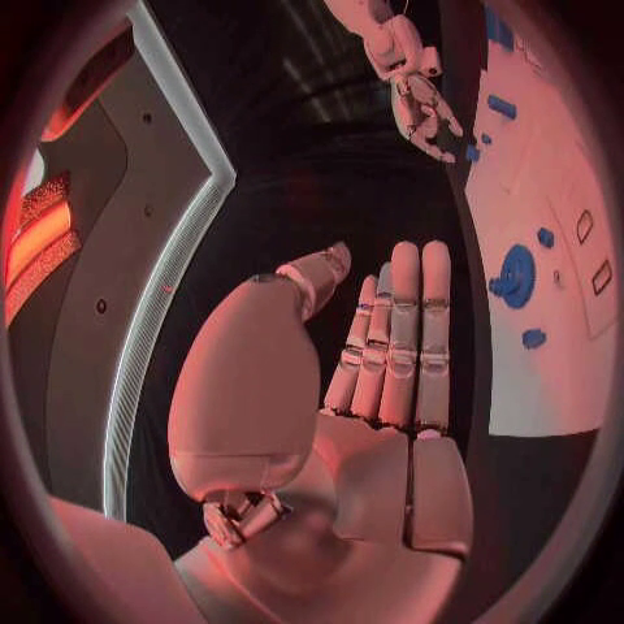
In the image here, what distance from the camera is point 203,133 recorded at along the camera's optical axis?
3.700 feet

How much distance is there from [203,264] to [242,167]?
1.003m

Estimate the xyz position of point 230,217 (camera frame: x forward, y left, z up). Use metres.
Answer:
(1.104, 0.595, 0.525)

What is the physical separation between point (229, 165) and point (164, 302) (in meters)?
1.154

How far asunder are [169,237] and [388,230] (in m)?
1.349

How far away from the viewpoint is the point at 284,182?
1.064 metres

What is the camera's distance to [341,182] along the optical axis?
0.889 metres

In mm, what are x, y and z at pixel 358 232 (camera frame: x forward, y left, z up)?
(732, -188, 274)

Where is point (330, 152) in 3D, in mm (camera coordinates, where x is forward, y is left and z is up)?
(1017, -106, 853)

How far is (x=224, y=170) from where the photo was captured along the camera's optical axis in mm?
1300

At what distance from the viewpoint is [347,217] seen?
78.0 cm

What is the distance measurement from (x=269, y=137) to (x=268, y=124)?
0.094 m

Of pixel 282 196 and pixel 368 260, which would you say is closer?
pixel 368 260

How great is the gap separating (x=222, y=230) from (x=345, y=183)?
32.49 inches

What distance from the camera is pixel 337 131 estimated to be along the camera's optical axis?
1.041 meters

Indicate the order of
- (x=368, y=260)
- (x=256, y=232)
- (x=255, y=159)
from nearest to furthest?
(x=368, y=260) → (x=256, y=232) → (x=255, y=159)

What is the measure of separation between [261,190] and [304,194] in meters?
0.390

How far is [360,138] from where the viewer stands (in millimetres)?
997

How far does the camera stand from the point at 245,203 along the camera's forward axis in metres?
1.121

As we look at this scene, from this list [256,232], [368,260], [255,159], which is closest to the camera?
[368,260]

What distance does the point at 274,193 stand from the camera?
1.050 metres

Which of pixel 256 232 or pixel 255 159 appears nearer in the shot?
pixel 256 232

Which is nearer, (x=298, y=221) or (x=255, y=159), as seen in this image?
(x=298, y=221)
